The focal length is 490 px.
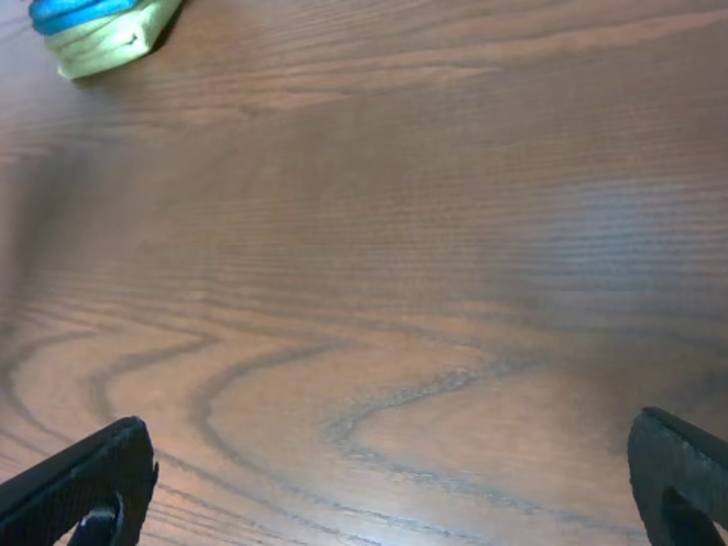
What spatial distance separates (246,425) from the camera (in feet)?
0.906

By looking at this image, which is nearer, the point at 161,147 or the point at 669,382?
the point at 669,382

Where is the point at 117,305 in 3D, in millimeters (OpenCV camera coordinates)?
(-180, 24, 365)

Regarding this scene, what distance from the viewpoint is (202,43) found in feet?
1.524

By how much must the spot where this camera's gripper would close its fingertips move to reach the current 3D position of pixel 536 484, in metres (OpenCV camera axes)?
(0.069, 0.054, 0.108)

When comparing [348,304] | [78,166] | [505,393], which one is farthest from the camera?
[78,166]

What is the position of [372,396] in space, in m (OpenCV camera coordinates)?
(0.005, 0.063, 0.250)

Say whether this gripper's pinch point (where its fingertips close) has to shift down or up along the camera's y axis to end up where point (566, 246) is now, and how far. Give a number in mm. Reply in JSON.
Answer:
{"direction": "up", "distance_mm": 47}

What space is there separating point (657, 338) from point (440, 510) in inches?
4.70

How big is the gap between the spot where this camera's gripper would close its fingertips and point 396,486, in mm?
149

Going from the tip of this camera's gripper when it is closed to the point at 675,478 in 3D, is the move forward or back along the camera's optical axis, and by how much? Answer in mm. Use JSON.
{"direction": "back", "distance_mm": 22}

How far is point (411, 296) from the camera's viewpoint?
263 mm

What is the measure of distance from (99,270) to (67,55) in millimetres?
289

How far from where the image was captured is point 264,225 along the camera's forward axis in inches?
13.06

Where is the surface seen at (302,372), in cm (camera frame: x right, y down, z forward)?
(-3.4, 5.5, 27.4)

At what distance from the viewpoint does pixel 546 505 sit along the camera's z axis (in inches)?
7.82

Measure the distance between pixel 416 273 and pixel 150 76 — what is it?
1.214 feet

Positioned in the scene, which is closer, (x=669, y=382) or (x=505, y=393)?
(x=669, y=382)

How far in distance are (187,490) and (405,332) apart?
152mm

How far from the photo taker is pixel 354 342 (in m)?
0.267

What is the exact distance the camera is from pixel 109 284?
378 mm

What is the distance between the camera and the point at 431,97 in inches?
12.28

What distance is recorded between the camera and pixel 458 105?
30.0 cm

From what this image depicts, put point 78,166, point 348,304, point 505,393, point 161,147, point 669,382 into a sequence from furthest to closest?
point 78,166 → point 161,147 → point 348,304 → point 505,393 → point 669,382

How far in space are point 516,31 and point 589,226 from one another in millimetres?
147

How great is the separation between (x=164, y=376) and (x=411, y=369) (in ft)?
0.549

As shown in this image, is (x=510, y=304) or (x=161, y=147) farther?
(x=161, y=147)
